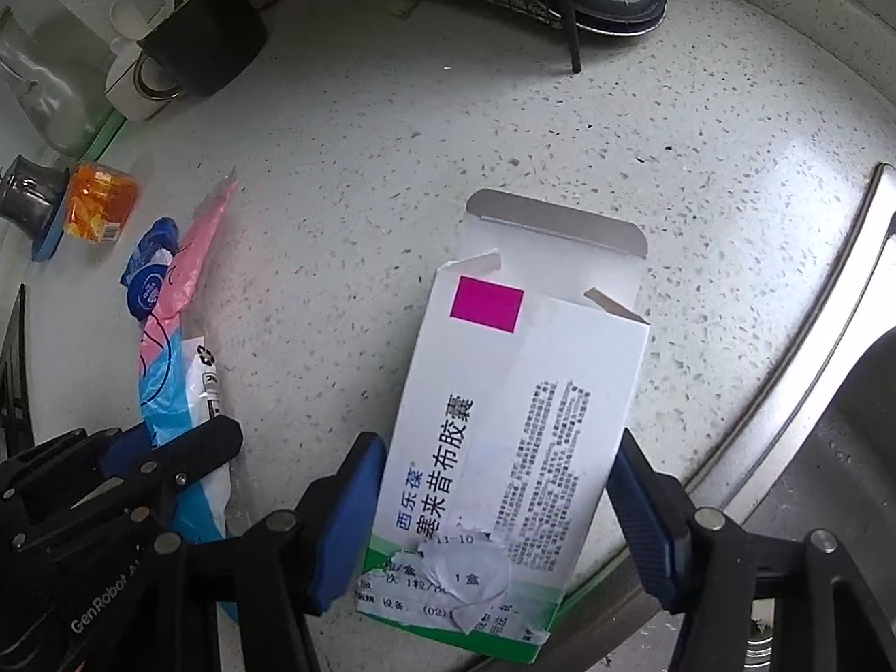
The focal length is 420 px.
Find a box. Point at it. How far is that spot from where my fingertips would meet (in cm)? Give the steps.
Where the fingertips would meet: pixel (496, 444), depth ≈ 12.9 cm
Box: pixel (520, 383), depth ≈ 9.5 cm
Ahead = object depth - fingertip depth = 9.5 - 12.9 = -3.4 cm
Right of the fingertips ≈ 0.5 cm
Down from the fingertips ≈ -2.4 cm
Straight-line distance = sqrt(ahead^2 + right^2 + down^2) = sqrt((-3.4)^2 + 0.5^2 + (-2.4)^2) = 4.2 cm
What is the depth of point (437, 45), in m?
0.186
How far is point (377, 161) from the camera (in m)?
0.171
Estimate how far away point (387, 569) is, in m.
0.094
